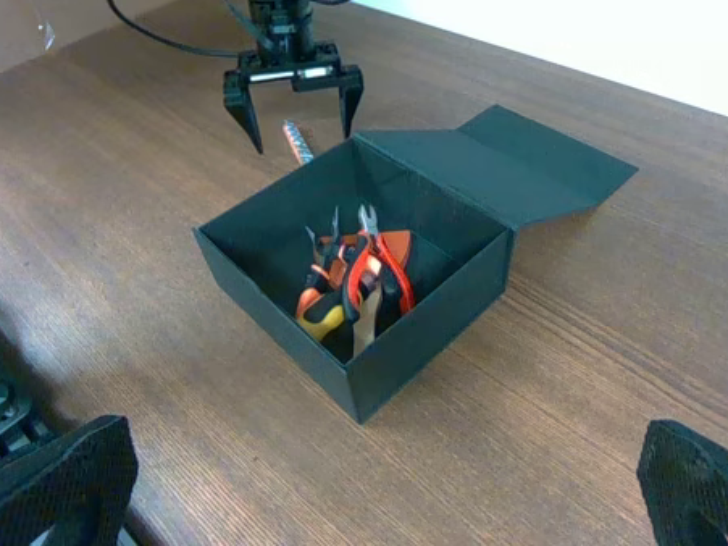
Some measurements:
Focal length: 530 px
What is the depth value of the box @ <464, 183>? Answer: roughly 47.7cm
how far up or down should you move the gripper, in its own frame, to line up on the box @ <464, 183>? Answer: 6.9cm down
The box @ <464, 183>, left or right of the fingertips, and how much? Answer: 6.8cm to the right
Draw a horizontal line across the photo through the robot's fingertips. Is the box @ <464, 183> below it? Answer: no
